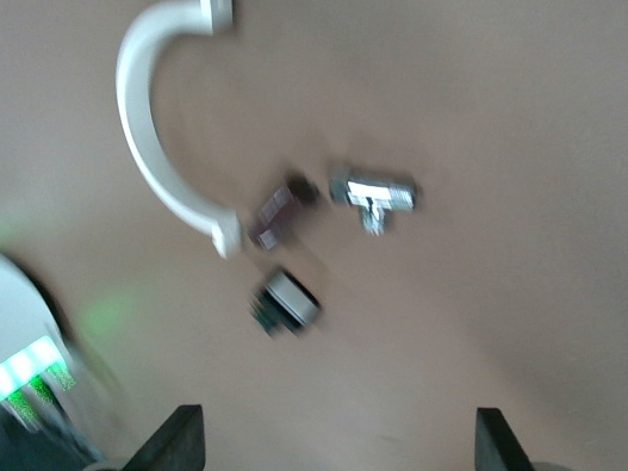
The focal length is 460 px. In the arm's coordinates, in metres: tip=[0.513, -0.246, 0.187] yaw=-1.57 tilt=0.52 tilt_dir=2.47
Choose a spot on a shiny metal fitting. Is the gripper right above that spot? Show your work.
Shiny metal fitting: at (374, 192)
Where the gripper would land: (444, 223)
Offset right in the image ≈ -0.046 m
Offset up in the image ≈ 0.023 m
Image right, in the arm's axes = (cos(yaw), sin(yaw)) = (cos(-1.57), sin(-1.57)) = (0.001, -1.000)
Image up, in the arm's axes = (-sin(yaw), cos(yaw)) = (1.000, 0.001)
Move = offset right × image right + offset up × image up = -0.046 × (0.001, -1.000) + 0.023 × (1.000, 0.001) = (0.023, 0.046) m
Target = tip + move = (0.513, -0.246) + (0.023, 0.046) = (0.536, -0.200) m
Length of the move = √(0.023² + 0.046²) = 0.051 m
Lined up (within 0.02 m)? 0.051 ≥ 0.02, so no
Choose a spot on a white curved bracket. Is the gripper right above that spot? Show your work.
White curved bracket: at (136, 109)
Where the gripper would land: (444, 223)
Offset right in the image ≈ -0.240 m
Offset up in the image ≈ 0.070 m
Image right, in the arm's axes = (cos(yaw), sin(yaw)) = (cos(-1.57), sin(-1.57)) = (0.001, -1.000)
Image up, in the arm's axes = (-sin(yaw), cos(yaw)) = (1.000, 0.001)
Move = offset right × image right + offset up × image up = -0.240 × (0.001, -1.000) + 0.070 × (1.000, 0.001) = (0.070, 0.240) m
Target = tip + move = (0.513, -0.246) + (0.070, 0.240) = (0.583, -0.006) m
Length of the move = √(0.070² + 0.240²) = 0.250 m
Lined up (within 0.02 m)? 0.250 ≥ 0.02, so no
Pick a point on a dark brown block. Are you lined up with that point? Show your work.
Dark brown block: at (272, 215)
Where the gripper would land: (444, 223)
Offset right in the image ≈ -0.125 m
Offset up in the image ≈ -0.001 m
Image right, in the arm's axes = (cos(yaw), sin(yaw)) = (cos(-1.57), sin(-1.57)) = (0.001, -1.000)
Image up, in the arm's axes = (-sin(yaw), cos(yaw)) = (1.000, 0.001)
Move = offset right × image right + offset up × image up = -0.125 × (0.001, -1.000) + (-0.001) × (1.000, 0.001) = (-0.001, 0.125) m
Target = tip + move = (0.513, -0.246) + (-0.001, 0.125) = (0.512, -0.121) m
Length of the move = √((-0.001)² + 0.125²) = 0.125 m
Lined up (within 0.02 m)? 0.125 ≥ 0.02, so no
